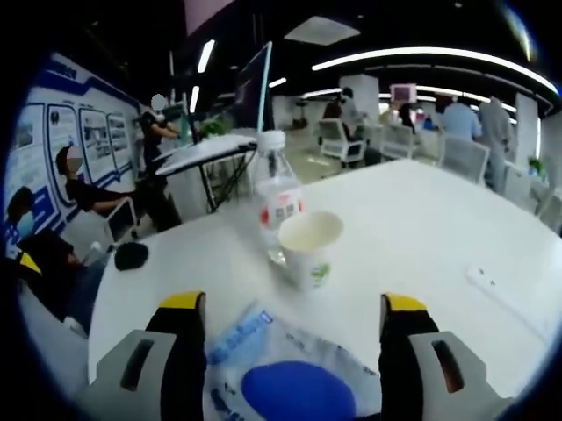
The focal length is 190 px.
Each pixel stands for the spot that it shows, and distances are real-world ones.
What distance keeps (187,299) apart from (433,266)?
1.005 feet

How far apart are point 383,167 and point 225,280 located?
655 millimetres

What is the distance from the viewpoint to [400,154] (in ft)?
7.05

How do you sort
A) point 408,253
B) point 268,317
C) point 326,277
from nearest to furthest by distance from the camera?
1. point 268,317
2. point 326,277
3. point 408,253

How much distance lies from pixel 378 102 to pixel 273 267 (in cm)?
537.6

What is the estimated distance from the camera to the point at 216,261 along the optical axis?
0.28 metres

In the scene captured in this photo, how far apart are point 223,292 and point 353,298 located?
16.7 cm

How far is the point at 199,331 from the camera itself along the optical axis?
0.07m

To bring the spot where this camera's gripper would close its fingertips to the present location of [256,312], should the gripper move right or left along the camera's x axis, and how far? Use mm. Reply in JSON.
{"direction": "left", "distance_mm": 46}

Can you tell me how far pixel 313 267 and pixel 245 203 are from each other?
310mm

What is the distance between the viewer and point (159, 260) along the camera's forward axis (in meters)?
0.28

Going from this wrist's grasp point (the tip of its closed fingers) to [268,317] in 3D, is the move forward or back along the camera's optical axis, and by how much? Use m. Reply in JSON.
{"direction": "forward", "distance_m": 0.045}

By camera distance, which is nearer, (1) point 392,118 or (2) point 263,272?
(2) point 263,272

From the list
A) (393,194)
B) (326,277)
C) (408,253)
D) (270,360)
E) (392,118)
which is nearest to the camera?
(270,360)

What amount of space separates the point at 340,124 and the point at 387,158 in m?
0.92

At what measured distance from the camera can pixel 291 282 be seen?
233 mm

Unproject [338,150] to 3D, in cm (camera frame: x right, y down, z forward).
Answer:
(61.6, -82.1, 222.6)

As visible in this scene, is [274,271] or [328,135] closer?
[274,271]

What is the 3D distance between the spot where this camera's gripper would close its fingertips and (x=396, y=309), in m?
0.07

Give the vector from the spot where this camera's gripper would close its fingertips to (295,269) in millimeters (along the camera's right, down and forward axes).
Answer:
(-6, 3, 65)

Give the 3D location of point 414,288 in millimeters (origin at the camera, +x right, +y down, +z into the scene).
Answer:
(163, 98, 190)

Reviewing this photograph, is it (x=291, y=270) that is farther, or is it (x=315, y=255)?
(x=291, y=270)

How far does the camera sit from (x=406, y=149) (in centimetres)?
205.1

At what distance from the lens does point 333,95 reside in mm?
4222

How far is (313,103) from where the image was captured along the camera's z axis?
4.40 m

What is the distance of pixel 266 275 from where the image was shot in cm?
24.7

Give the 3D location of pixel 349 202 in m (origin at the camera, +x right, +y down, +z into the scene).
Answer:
(0.135, -0.029, 0.415)
